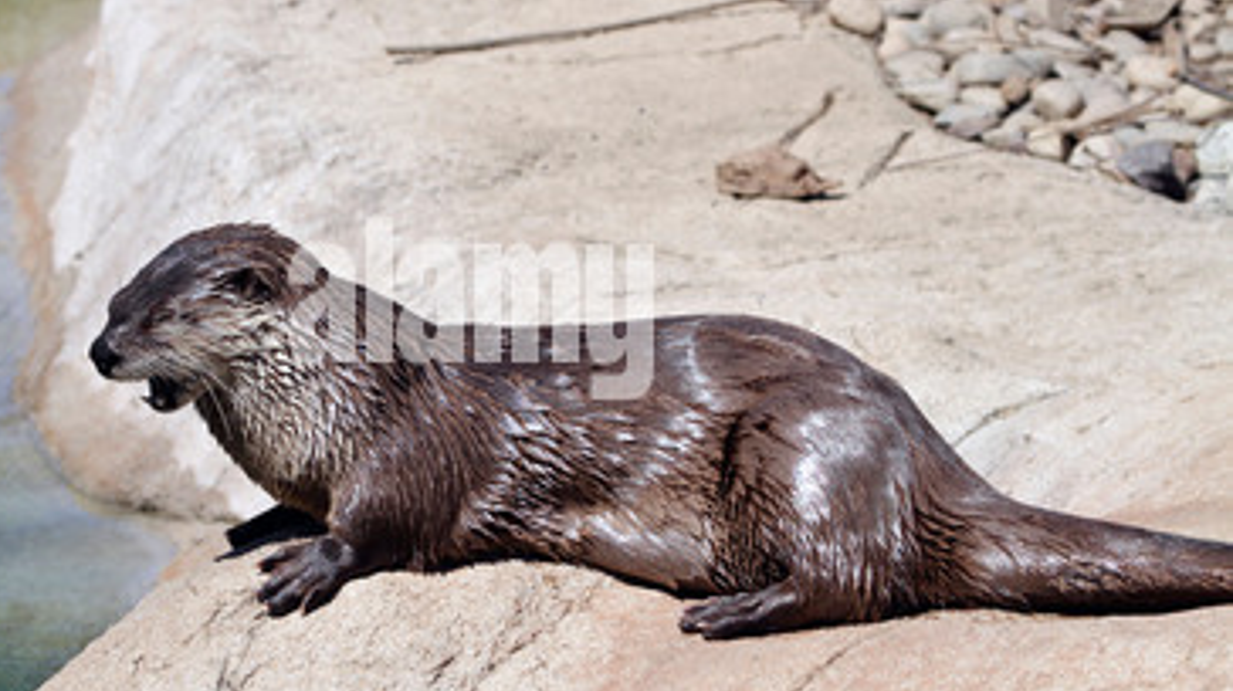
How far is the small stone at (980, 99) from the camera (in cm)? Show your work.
Endpoints: (959, 95), (1007, 102)
Physical span: about 16.3 cm
Apparent span = sqrt((1007 - 959)^2 + (102 - 95)^2) = 49 px
Focal length: about 1870 px
Depth = focal length * physical span / apparent span = 1870 * 16.3 / 49 = 622.1 cm
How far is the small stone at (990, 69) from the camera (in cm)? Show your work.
Endpoints: (948, 71), (1031, 71)
Physical span: about 28.7 cm
Apparent span = 1031 - 948 = 83 px
Depth = focal length * physical span / apparent span = 1870 * 28.7 / 83 = 646.6 cm
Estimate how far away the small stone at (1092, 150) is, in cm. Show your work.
Endpoints: (1074, 148), (1120, 151)
Physical span: about 15.1 cm
Apparent span = sqrt((1120 - 1074)^2 + (151 - 148)^2) = 46 px
Depth = focal length * physical span / apparent span = 1870 * 15.1 / 46 = 613.8 cm
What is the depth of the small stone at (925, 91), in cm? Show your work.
Endpoints: (893, 86), (958, 88)
Physical span: about 22.2 cm
Apparent span = sqrt((958 - 893)^2 + (88 - 86)^2) = 65 px
Depth = focal length * physical span / apparent span = 1870 * 22.2 / 65 = 638.7 cm
